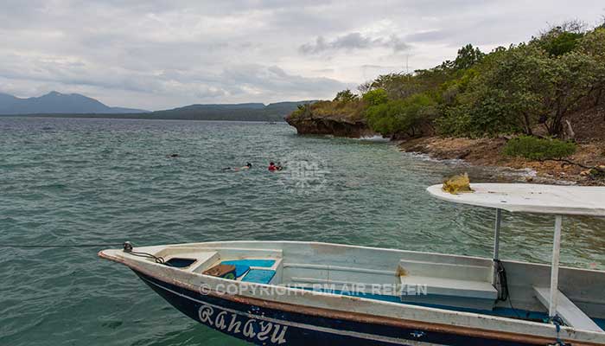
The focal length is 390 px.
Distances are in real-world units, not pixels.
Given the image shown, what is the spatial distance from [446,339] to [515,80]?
27.2m

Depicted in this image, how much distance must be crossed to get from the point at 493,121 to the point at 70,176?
28.7 meters

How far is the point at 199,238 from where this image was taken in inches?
488

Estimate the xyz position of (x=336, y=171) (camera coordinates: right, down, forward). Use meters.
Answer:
(2.43, -0.09, 27.59)

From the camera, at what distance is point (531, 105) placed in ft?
86.6

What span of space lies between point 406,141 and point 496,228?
4965 cm

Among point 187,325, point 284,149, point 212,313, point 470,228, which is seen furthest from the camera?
point 284,149

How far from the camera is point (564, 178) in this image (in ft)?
68.2

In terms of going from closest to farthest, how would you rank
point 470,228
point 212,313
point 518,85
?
point 212,313 < point 470,228 < point 518,85

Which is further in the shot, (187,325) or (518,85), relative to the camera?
(518,85)

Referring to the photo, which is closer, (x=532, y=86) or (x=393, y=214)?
(x=393, y=214)

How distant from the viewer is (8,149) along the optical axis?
3928cm

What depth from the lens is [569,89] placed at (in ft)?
89.2

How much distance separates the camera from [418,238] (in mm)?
12594

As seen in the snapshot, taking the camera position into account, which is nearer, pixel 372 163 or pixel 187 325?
pixel 187 325

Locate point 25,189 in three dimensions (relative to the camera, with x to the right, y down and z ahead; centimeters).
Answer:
(-1365, 79, 1909)

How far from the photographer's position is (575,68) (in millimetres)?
26406

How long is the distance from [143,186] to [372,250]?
16663 mm

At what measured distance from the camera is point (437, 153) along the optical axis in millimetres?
36906

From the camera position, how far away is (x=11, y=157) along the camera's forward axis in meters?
32.0

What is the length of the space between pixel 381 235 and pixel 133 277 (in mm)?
7574

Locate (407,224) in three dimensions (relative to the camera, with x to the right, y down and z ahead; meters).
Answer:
(3.81, 1.87, 14.08)

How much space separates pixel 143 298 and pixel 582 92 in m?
30.9
